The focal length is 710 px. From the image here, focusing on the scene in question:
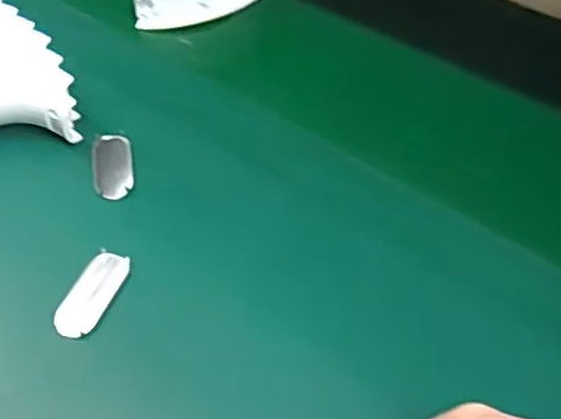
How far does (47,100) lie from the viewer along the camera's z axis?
47.3 cm

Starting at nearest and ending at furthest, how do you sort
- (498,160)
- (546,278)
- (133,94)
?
(546,278)
(133,94)
(498,160)

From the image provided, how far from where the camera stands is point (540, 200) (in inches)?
20.79

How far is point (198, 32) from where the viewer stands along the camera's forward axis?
2.050 feet

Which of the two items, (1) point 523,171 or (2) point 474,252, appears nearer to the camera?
(2) point 474,252

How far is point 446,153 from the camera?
0.574 meters

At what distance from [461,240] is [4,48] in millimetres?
345

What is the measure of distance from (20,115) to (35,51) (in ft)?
0.177

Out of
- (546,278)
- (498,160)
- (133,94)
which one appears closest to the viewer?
(546,278)

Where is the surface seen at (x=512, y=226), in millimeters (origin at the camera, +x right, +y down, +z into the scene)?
(170, 12, 539)

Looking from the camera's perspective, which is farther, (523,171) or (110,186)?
(523,171)

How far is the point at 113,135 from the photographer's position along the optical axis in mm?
494

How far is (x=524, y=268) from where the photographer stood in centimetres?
42.9

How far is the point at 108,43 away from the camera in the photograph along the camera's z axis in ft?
1.838

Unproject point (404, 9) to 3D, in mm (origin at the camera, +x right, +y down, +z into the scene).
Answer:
(190, -311, 1103)

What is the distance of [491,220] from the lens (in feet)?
1.795

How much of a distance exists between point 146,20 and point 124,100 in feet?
0.424

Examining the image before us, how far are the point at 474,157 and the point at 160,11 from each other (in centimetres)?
28.5

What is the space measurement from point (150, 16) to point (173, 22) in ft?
0.072

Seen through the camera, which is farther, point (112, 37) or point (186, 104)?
point (112, 37)

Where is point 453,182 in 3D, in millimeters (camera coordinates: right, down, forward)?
(134, -22, 562)

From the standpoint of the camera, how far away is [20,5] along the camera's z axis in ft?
1.761

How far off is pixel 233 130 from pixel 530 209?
0.738 ft
